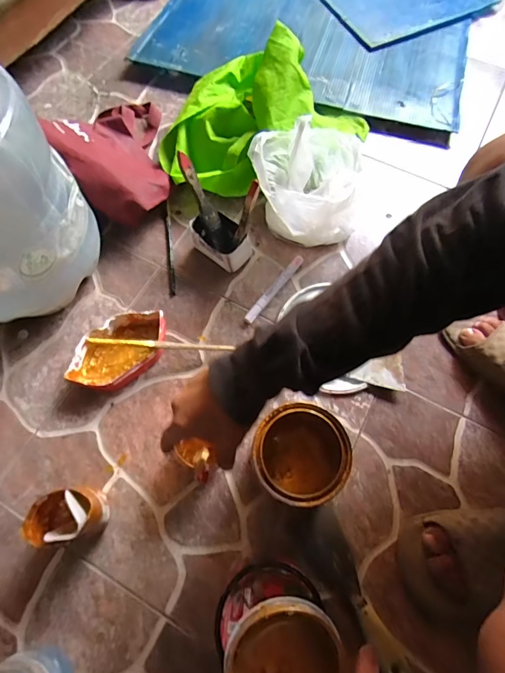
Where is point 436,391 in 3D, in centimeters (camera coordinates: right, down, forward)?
(27.6, 8.2, 58.7)

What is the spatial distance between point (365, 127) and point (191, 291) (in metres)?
0.506

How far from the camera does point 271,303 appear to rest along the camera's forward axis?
0.636 m

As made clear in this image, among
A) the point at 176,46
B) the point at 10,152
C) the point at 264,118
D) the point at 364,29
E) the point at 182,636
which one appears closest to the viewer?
the point at 10,152

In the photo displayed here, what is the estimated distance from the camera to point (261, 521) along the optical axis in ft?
1.707

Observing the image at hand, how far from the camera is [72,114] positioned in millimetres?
798

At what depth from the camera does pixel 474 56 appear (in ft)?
2.938

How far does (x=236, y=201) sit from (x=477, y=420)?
530 mm

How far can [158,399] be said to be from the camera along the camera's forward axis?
575 millimetres

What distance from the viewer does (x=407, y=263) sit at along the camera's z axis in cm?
28.2

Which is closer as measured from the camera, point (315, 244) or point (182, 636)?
point (182, 636)

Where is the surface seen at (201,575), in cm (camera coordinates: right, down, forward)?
(-6.2, 29.3, 49.6)

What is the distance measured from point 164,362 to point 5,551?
0.304m

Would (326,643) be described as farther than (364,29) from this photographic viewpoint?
No

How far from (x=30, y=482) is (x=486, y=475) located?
61.7cm

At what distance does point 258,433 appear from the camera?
43.8 centimetres

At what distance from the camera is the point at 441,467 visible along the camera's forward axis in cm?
54.3

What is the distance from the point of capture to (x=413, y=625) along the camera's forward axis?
0.470 m

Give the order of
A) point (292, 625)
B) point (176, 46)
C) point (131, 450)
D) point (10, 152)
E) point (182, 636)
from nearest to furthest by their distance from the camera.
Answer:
point (292, 625)
point (10, 152)
point (182, 636)
point (131, 450)
point (176, 46)

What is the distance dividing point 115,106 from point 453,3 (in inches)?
35.67

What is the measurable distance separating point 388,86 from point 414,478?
796 millimetres

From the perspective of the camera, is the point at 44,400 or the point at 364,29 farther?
the point at 364,29

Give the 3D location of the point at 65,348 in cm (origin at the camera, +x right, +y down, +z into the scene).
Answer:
(-28.7, 1.7, 60.5)
